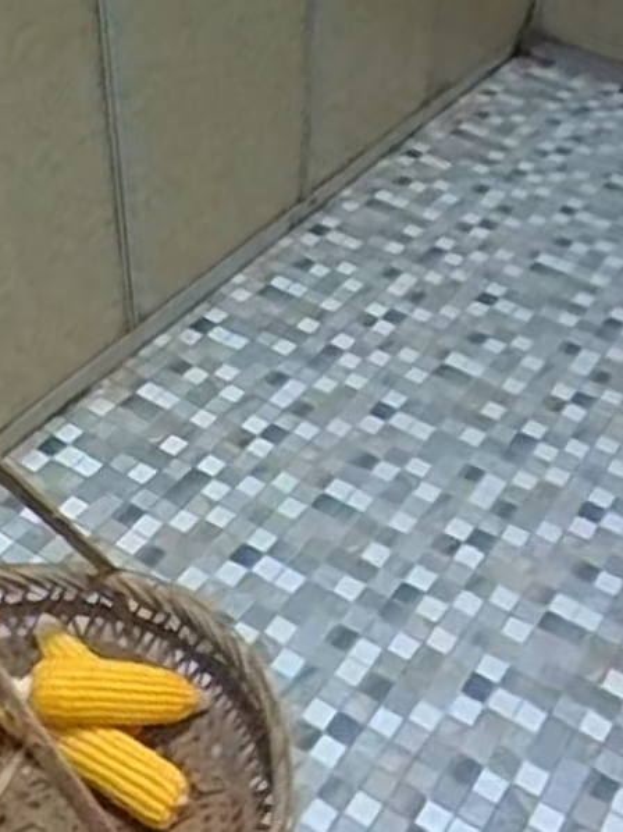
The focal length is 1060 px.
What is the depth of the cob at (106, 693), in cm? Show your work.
Edge pixels: (30, 692), (203, 693)
Actual size: about 15.6 cm
Size in pixels = sqrt((203 - 30)^2 + (693 - 692)^2) = 173 px
Distance = focal length * actual size / size in pixels = 1060 * 15.6 / 173 = 95.6 cm
